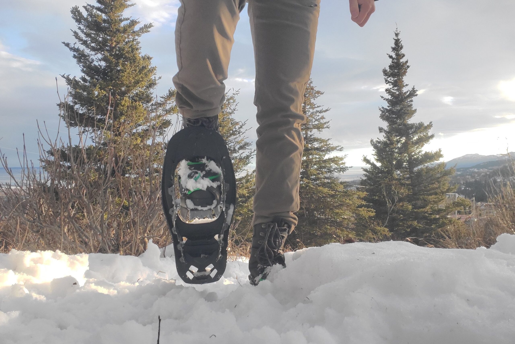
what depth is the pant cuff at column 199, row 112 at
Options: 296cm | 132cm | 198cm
132cm

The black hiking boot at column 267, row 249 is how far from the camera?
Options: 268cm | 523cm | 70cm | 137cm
137cm

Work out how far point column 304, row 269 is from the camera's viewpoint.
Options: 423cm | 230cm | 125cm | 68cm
125cm

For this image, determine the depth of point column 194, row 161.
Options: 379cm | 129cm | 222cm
129cm

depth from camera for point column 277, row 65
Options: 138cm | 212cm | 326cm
138cm

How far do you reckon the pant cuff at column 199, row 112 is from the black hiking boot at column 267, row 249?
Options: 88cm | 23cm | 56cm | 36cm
56cm

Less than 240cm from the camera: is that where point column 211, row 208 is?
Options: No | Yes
Yes

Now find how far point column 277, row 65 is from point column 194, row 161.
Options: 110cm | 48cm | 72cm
48cm

